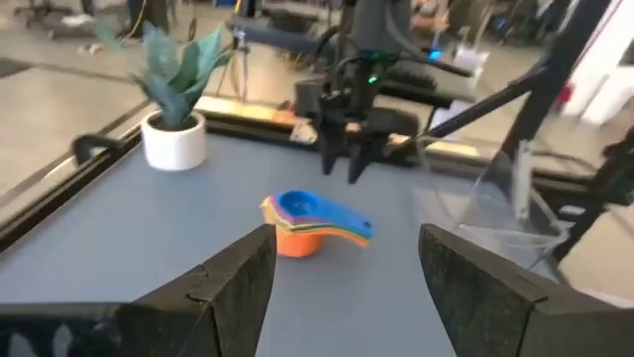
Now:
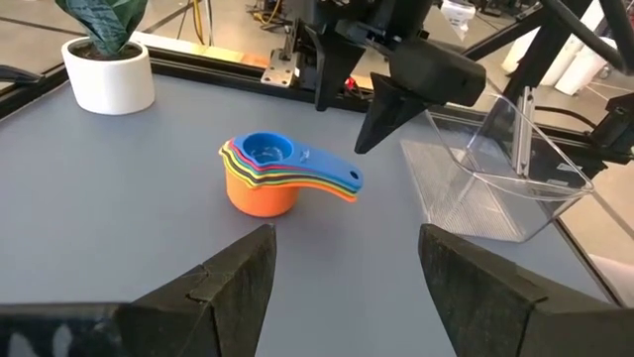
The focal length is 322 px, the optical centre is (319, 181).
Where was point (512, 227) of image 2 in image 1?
hidden
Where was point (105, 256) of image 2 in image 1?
hidden
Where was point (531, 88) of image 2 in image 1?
[529, 140]
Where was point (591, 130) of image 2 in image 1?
[593, 174]
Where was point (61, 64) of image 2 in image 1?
[137, 130]
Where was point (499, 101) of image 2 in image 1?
[498, 154]
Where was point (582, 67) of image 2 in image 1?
[609, 98]
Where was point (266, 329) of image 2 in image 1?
[298, 347]
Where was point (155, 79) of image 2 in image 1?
[206, 140]
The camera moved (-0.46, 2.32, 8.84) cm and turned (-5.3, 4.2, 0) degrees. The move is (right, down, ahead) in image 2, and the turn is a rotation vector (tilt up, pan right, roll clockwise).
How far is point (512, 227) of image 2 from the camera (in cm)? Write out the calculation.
Match in image 1: hidden, so can't triangulate
Depth by eye ~ 36.7 cm
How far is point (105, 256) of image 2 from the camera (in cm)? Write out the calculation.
Match in image 1: hidden, so can't triangulate
Depth by eye ~ 27.2 cm
